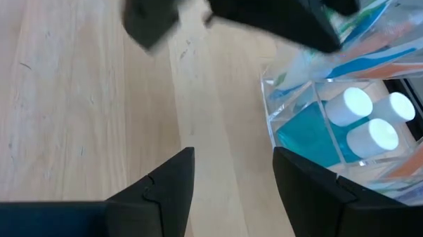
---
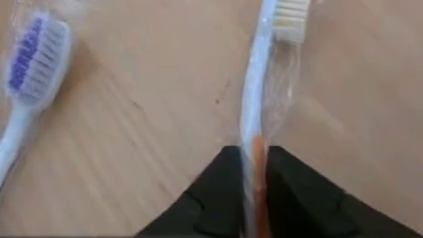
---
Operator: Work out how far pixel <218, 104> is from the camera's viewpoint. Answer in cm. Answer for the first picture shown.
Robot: 23.7
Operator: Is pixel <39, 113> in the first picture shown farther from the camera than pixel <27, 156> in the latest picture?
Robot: Yep.
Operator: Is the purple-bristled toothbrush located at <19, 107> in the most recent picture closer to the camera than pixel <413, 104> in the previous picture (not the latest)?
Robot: Yep.
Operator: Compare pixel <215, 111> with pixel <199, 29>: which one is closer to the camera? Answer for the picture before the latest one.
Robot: pixel <215, 111>
